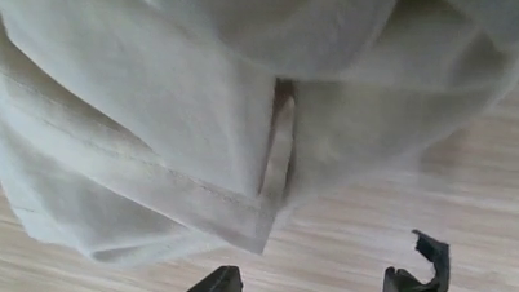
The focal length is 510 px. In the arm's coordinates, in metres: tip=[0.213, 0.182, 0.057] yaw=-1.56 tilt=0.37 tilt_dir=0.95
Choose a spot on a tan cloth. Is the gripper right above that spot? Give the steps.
Tan cloth: pixel (132, 41)
Where the gripper would land: (350, 190)
Offset right in the image ≈ -0.038 m
Offset up in the image ≈ 0.068 m
Image right, in the arm's axes = (cos(yaw), sin(yaw)) = (cos(-1.56), sin(-1.56)) = (0.011, -1.000)
Image up, in the arm's axes = (-sin(yaw), cos(yaw)) = (1.000, 0.011)
Move = offset right × image right + offset up × image up = -0.038 × (0.011, -1.000) + 0.068 × (1.000, 0.011) = (0.068, 0.039) m
New position = tip + move = (0.213, 0.182) + (0.068, 0.039) = (0.281, 0.221) m
Distance to move = √(0.068² + 0.039²) = 0.078 m
Lined up (within 0.02 m)? 0.078 ≥ 0.02, so no
